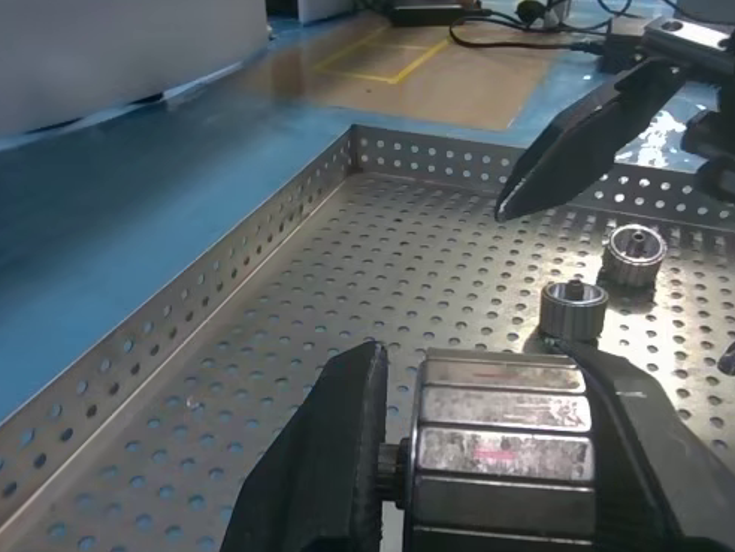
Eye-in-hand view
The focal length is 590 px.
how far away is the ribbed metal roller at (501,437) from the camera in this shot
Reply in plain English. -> The z-distance from the camera to the ribbed metal roller at (501,437) is 76 millimeters.
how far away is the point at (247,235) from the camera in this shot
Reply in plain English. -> The z-distance from the camera to the point at (247,235) is 384 millimeters.
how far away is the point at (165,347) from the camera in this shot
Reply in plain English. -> The z-distance from the camera to the point at (165,347) is 315 millimeters.
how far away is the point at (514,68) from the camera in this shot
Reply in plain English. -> The z-distance from the camera to the point at (514,68) is 749 millimeters.
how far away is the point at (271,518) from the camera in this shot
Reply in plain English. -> The z-distance from the camera to the point at (271,518) is 62 millimeters.
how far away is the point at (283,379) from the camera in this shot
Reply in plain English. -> The z-distance from the camera to the point at (283,379) is 300 millimeters.
